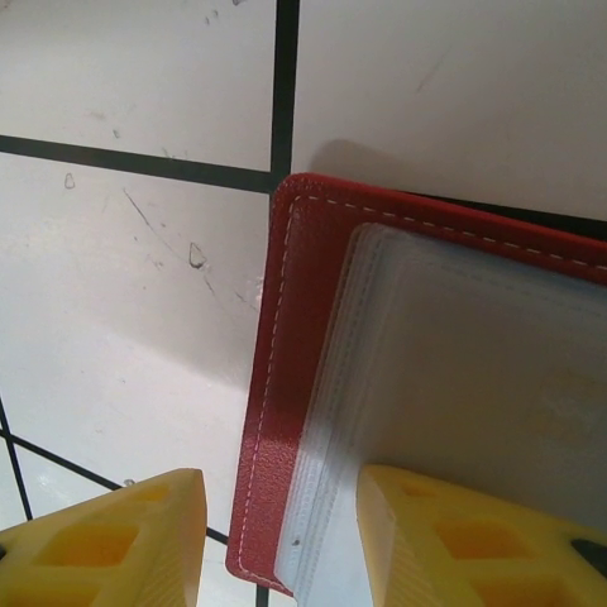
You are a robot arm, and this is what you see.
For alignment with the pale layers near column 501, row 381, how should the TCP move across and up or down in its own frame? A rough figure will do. Right by 31 mm, then up by 30 mm
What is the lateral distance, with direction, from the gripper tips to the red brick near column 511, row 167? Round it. No red brick in this image
